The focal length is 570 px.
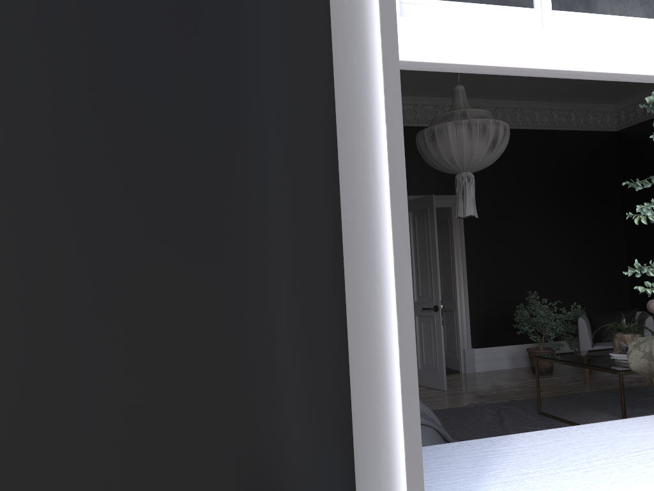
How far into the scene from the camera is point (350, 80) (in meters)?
1.09

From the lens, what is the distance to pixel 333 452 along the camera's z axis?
1143 mm

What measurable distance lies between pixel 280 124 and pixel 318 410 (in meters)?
0.58

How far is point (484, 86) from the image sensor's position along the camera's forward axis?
7664 mm

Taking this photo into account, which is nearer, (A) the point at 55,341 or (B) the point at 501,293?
(A) the point at 55,341

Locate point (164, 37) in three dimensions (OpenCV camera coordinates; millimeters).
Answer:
(-317, -428, 1105)

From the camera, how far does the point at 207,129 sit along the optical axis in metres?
1.12

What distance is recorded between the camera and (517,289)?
8.31 meters

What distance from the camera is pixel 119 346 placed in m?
1.05

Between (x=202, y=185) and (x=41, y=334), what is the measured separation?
40 centimetres

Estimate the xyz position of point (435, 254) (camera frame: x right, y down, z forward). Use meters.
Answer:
(1.32, -0.03, 6.88)

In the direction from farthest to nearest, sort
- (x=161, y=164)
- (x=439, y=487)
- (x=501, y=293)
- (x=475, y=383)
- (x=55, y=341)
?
(x=501, y=293)
(x=475, y=383)
(x=439, y=487)
(x=161, y=164)
(x=55, y=341)

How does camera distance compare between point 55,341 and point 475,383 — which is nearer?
point 55,341

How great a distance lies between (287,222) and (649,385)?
673cm

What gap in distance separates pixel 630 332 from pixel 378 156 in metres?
5.07

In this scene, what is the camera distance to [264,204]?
1136mm

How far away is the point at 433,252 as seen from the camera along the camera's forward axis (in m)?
6.91

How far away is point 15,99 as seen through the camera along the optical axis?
40.5 inches

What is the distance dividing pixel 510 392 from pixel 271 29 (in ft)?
20.1

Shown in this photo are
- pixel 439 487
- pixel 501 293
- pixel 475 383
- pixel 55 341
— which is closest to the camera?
pixel 55 341

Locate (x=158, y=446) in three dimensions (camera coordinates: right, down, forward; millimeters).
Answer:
(-314, 354, 1057)

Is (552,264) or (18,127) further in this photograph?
(552,264)

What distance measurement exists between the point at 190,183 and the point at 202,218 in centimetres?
7
